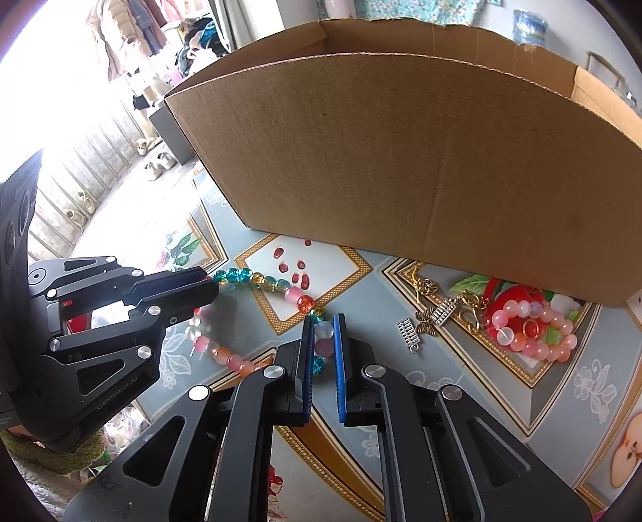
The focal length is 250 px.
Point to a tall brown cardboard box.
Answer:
(401, 161)

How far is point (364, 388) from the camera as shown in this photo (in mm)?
71

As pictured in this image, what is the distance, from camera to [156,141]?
1.502m

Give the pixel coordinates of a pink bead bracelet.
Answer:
[530,329]

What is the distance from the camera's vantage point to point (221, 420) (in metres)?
0.057

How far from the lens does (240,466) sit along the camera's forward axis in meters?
0.037

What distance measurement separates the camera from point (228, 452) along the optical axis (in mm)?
40
